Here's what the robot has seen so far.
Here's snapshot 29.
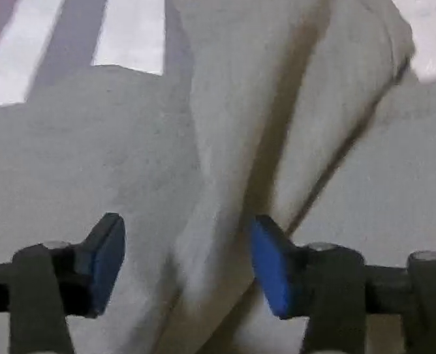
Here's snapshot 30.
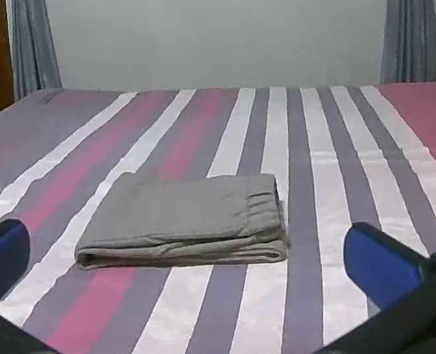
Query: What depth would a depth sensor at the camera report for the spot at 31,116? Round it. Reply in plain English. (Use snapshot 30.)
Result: The spot at 31,116 lies at roughly 139 centimeters from the camera.
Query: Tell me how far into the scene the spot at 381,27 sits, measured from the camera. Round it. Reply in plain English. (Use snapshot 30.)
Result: The camera is separated from the spot at 381,27 by 219 centimeters.
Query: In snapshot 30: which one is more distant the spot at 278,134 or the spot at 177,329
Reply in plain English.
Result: Of the spot at 278,134 and the spot at 177,329, the one with the larger depth is the spot at 278,134.
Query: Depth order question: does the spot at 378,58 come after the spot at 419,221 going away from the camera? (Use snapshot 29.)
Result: Yes
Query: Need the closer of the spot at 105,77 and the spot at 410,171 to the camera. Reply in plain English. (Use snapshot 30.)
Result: Between the spot at 105,77 and the spot at 410,171, the one that comes first in depth is the spot at 410,171.
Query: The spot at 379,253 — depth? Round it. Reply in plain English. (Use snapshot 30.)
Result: Relative to the camera, the spot at 379,253 sits at a depth of 11 centimeters.
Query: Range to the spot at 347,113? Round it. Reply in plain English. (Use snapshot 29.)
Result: The distance from the camera to the spot at 347,113 is 21 centimeters.
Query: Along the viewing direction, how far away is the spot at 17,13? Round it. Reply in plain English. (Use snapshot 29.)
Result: The z-distance from the camera to the spot at 17,13 is 42 centimeters.
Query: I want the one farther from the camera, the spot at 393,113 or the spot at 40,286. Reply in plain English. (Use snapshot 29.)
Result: Checking the spot at 393,113 against the spot at 40,286, the farther from the camera turns out to be the spot at 393,113.
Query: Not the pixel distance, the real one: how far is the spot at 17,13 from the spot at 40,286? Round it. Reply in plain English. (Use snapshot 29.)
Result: In the real scene, the spot at 17,13 and the spot at 40,286 are separated by 41 centimeters, point to point.
